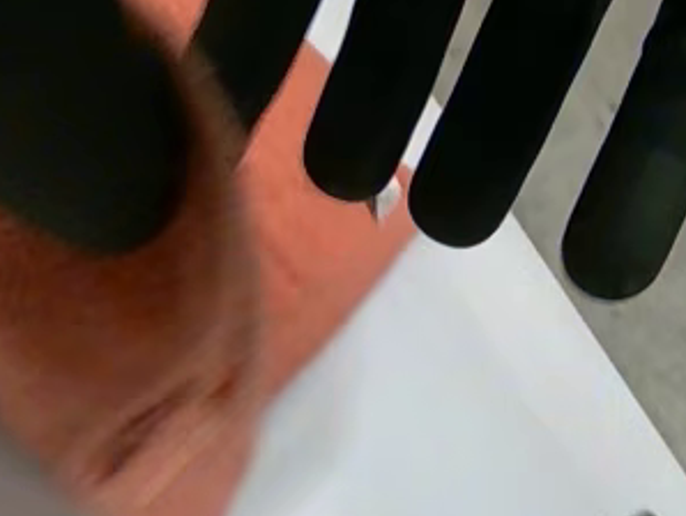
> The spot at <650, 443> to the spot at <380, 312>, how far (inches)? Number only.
10.3
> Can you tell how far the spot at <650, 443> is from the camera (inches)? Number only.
20.5
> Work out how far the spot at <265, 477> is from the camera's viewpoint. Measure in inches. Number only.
8.9
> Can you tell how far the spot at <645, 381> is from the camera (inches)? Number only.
21.8
